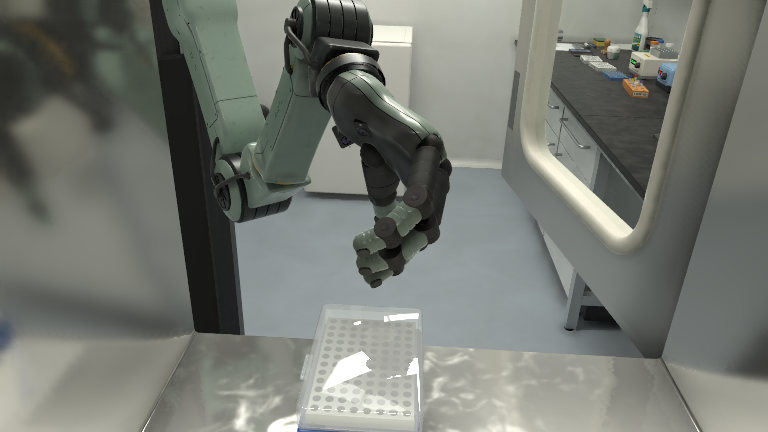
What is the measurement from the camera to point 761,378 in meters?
0.43

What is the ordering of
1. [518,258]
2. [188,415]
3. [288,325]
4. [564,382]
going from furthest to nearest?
[518,258], [288,325], [564,382], [188,415]

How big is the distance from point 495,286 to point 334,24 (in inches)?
80.83

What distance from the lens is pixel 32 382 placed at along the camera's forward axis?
0.34 metres

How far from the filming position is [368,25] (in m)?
0.59

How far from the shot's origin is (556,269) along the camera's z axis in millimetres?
2437

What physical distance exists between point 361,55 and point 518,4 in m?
3.10

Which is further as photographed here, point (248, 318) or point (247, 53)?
point (247, 53)

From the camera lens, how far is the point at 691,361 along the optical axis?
1.734 feet

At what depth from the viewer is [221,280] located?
1335mm

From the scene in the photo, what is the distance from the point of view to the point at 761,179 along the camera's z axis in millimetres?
438

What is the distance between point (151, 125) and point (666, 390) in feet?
1.69

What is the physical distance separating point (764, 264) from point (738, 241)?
0.04m

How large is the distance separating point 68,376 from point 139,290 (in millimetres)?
106

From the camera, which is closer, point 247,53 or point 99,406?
point 99,406

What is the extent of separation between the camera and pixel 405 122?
0.48m

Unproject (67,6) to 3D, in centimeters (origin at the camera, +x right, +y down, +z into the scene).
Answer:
(-19.2, -12.7, 35.7)

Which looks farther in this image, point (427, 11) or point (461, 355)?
point (427, 11)

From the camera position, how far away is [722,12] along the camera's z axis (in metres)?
0.50

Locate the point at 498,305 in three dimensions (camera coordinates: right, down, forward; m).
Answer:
(0.461, 0.360, 2.374)

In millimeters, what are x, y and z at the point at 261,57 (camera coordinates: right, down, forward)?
(-739, -956, 3557)

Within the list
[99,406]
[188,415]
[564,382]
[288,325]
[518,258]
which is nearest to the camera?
[99,406]

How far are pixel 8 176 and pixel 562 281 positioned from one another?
7.336 ft
